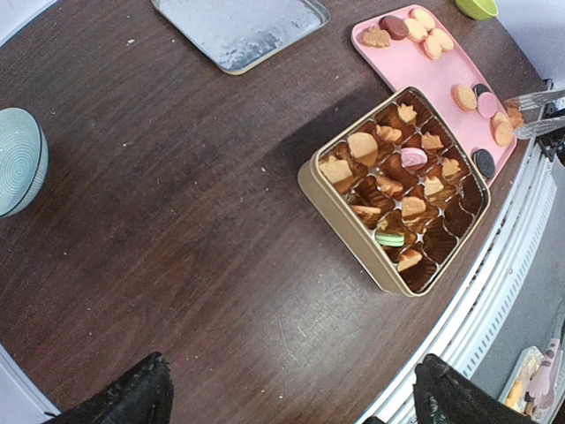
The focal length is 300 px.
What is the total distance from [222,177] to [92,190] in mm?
142

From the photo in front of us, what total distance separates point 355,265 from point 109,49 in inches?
15.57

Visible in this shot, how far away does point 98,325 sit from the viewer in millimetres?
248

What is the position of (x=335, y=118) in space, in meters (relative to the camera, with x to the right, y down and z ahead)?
(0.053, -0.122, 0.338)

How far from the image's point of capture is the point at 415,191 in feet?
0.988

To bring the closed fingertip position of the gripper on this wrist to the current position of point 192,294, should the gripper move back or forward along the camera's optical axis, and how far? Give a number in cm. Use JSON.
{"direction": "forward", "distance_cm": 18.4}

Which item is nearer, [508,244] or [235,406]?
[235,406]

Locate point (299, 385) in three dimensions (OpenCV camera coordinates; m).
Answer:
(0.010, 0.180, 0.292)

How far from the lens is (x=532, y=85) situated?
49.4cm

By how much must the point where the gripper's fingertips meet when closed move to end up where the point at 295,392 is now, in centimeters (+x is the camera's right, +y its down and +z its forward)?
(0.5, 13.5, 19.7)

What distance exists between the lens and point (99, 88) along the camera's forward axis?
0.271 meters

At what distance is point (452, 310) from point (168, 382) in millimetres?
378

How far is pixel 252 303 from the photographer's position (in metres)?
0.291

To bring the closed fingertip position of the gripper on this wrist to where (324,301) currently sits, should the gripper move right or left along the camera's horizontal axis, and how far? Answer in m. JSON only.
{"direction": "right", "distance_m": 0.036}

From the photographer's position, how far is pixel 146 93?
0.936 feet

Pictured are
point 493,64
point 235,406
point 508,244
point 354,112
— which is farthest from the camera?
point 493,64

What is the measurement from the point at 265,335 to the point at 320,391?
0.096m

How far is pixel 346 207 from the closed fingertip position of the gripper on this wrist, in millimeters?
190

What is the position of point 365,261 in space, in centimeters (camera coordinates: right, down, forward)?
(8.0, 4.3, 31.0)

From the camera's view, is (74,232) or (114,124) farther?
(114,124)

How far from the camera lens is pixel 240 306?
288 mm

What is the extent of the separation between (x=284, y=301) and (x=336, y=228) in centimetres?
9.3

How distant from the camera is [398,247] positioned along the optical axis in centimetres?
29.4

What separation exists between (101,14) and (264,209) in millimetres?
350

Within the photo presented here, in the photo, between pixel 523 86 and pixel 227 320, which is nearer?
pixel 227 320

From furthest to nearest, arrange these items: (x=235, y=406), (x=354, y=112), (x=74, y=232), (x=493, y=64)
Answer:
(x=493, y=64)
(x=354, y=112)
(x=235, y=406)
(x=74, y=232)

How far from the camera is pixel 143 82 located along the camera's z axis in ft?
0.936
